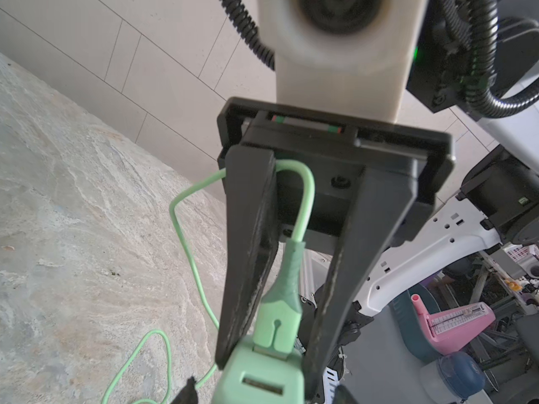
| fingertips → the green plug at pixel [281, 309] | 27 millimetres. |
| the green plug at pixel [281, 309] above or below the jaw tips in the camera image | Above. |
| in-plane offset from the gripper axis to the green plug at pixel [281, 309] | 5 millimetres right, 23 millimetres up. |
